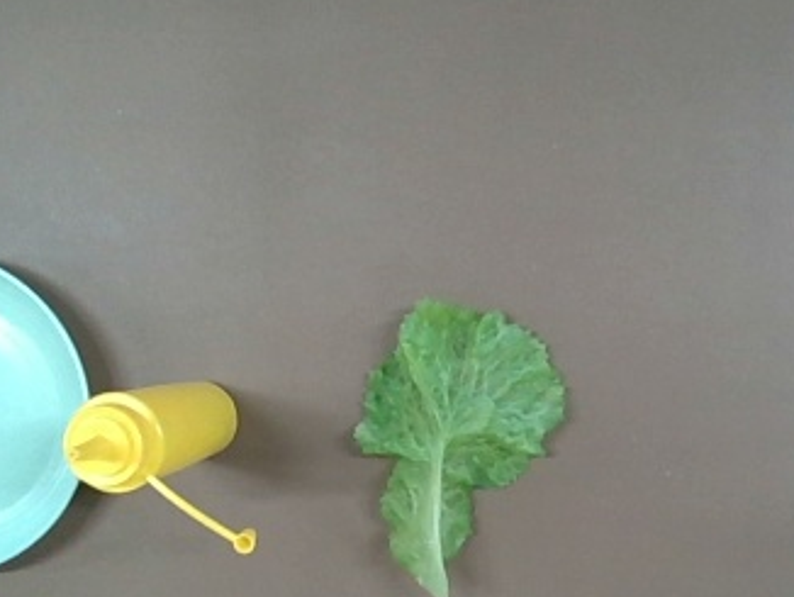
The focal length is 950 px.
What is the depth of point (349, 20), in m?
0.556
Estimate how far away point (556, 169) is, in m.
0.556
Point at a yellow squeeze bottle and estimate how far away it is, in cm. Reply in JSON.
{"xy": [127, 437], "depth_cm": 43.2}
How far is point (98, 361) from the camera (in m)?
0.583
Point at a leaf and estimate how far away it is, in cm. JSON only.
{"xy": [463, 403], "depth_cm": 55.3}
